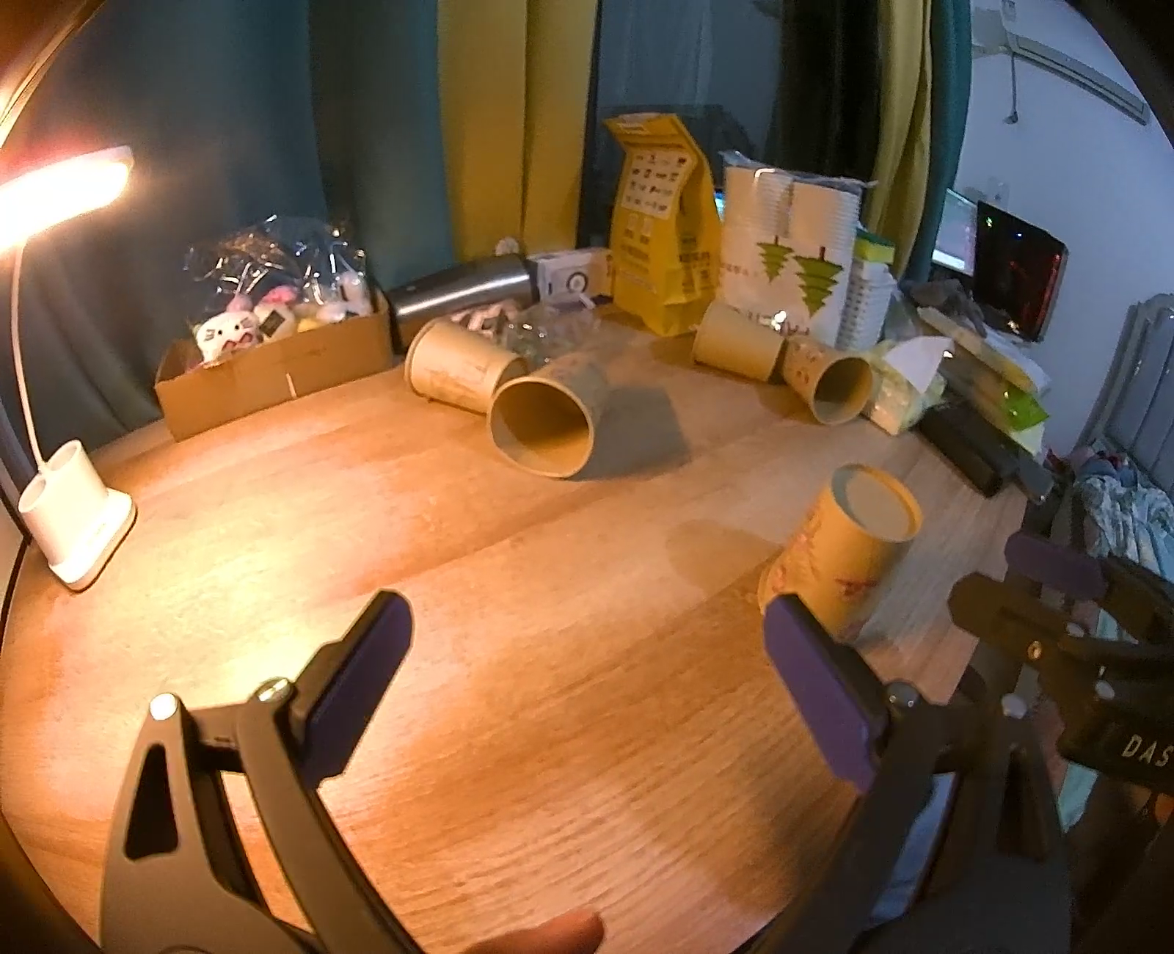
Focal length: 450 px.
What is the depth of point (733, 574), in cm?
24.8
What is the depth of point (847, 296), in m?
0.415
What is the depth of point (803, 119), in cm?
81.3
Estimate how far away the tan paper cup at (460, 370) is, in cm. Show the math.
Actual size ≈ 6.1 cm
Endpoints: (445, 402), (479, 334)
Apparent size = √((479 - 445)² + (402 - 334)²) = 76 px
Depth = focal length × actual size / apparent size = 450 × 6.1 / 76 = 36.1 cm
